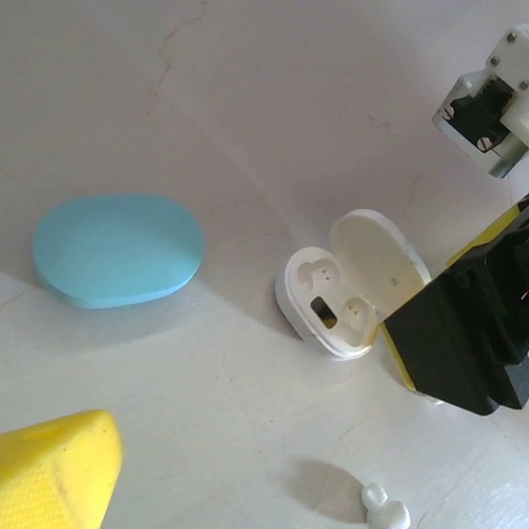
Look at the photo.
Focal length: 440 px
* **fingertip-to-pale blue oval case @ 123,248 distance:** 0.111 m.
* **side shift to align with the white charging case @ 329,293:** Left: 0.004 m.
* **remaining stroke from the gripper tips to the white charging case @ 329,293:** 0.125 m.
